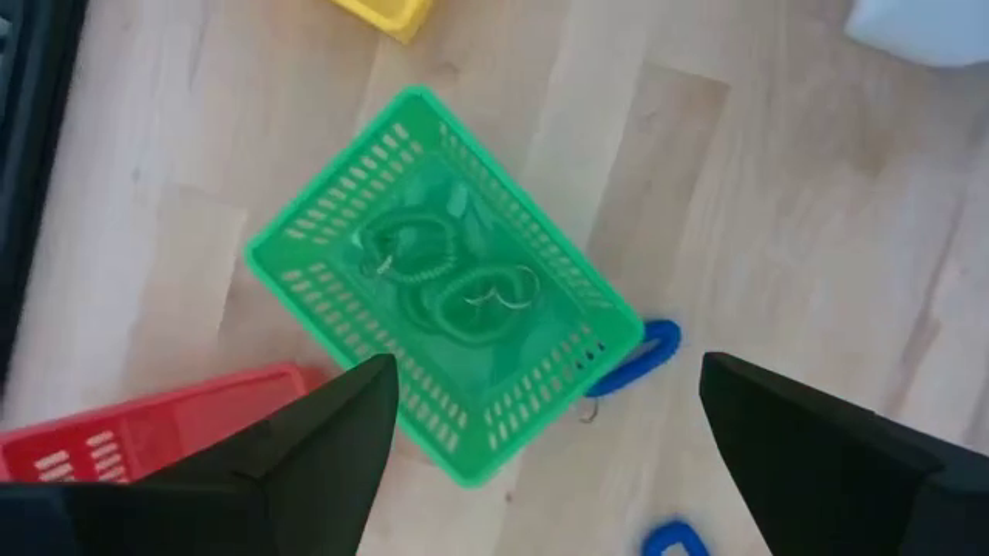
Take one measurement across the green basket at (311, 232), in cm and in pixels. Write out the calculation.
True size ≈ 15.0 cm
Edges: (327, 165), (567, 405)
Size in pixels = √((567 - 327)² + (405 - 165)²) = 339 px
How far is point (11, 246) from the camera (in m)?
0.274
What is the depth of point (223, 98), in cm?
27.6
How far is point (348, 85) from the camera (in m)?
0.274
